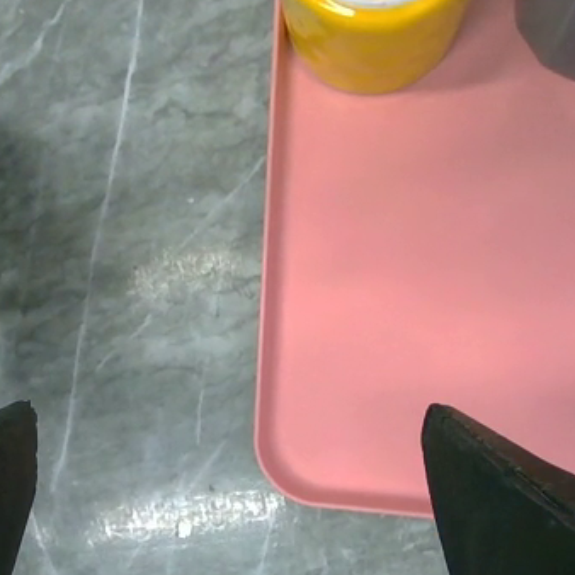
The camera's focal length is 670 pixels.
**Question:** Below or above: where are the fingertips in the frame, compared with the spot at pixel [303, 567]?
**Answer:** Above.

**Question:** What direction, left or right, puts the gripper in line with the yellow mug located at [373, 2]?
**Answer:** Right.

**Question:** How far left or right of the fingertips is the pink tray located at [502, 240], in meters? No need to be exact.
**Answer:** Right by 0.13 m.

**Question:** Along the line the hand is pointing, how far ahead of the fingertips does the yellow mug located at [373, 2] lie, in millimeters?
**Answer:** 181 mm.

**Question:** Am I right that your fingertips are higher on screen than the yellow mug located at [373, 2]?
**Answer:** No.

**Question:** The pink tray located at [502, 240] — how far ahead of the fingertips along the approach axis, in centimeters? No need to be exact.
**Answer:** 17 cm.

